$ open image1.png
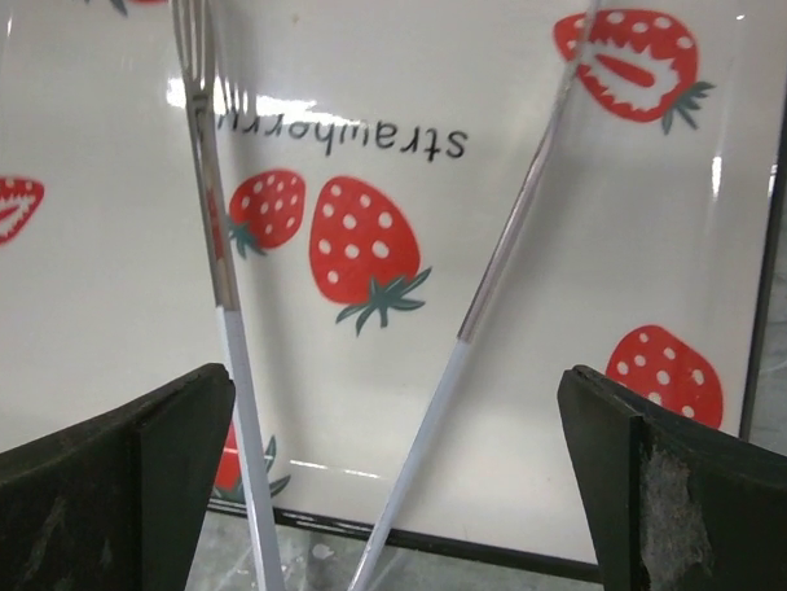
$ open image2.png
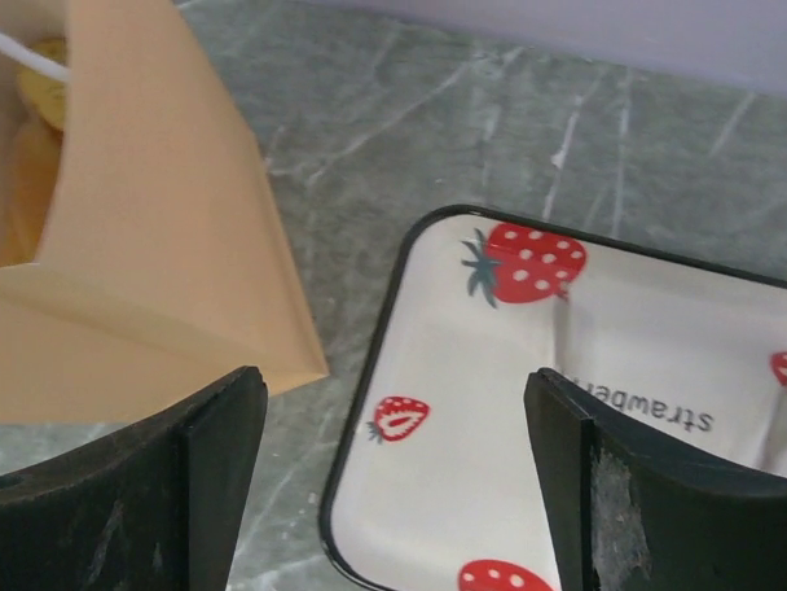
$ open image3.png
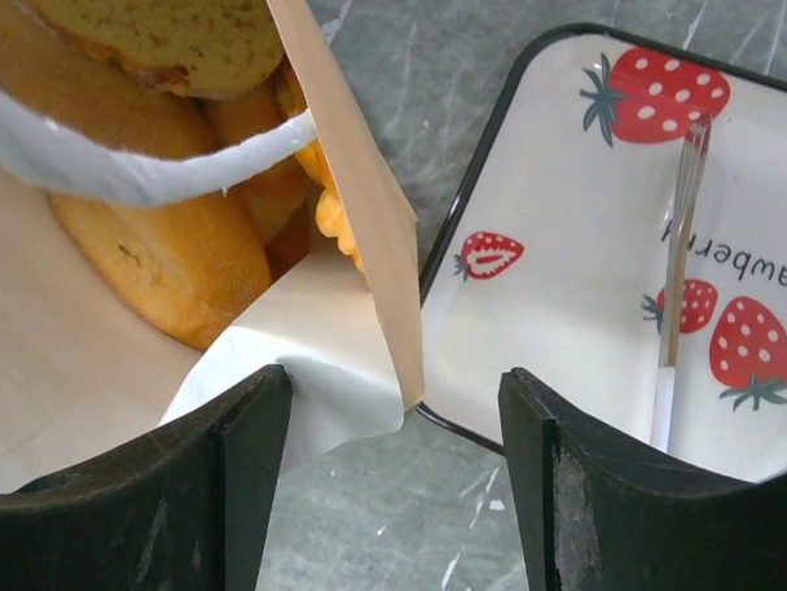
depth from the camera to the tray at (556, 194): 14.0 inches.
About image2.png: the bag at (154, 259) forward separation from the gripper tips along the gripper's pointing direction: 2.9 inches.
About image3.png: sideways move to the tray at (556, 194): Right by 3.7 inches.
